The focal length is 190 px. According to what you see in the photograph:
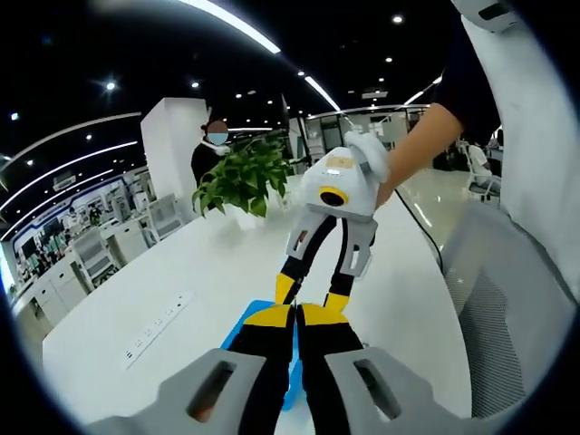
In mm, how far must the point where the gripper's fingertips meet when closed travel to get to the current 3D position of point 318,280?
299

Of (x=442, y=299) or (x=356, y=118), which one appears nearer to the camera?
(x=442, y=299)

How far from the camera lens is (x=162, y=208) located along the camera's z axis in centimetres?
215.6

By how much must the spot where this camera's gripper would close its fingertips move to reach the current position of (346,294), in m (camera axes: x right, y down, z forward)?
(0.049, 0.018, 0.060)

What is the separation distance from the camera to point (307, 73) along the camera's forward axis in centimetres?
336.2

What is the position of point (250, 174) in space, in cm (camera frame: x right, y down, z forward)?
(-14.4, -14.4, 61.2)

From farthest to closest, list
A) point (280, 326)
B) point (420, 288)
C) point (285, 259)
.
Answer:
point (285, 259), point (420, 288), point (280, 326)

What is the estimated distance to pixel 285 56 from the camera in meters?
2.615

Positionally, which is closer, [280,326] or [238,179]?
[280,326]

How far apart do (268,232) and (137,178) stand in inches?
216.18

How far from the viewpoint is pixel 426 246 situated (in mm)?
399

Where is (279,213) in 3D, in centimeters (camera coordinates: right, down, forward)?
(-6.6, -2.1, 87.6)

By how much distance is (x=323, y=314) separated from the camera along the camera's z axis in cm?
9.2

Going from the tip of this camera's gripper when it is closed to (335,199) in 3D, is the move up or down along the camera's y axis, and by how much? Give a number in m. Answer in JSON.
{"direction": "up", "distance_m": 0.075}

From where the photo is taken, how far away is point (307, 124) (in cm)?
549.2

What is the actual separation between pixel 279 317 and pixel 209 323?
326 mm

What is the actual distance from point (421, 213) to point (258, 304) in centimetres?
284.7

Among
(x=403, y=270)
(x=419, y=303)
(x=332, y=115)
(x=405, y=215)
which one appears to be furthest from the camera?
(x=332, y=115)

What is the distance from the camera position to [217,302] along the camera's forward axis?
0.383m

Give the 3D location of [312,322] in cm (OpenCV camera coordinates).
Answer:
(0.9, 5.1, 8.4)

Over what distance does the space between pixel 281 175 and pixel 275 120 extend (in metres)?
5.367

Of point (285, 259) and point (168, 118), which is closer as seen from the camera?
point (285, 259)

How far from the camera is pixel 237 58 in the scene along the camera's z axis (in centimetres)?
232.8

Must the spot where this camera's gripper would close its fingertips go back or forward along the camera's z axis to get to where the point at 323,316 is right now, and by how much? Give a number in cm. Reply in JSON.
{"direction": "back", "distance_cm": 2.7}

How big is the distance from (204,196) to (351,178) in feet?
2.010

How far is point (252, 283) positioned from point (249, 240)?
0.822 feet

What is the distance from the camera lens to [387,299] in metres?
0.299
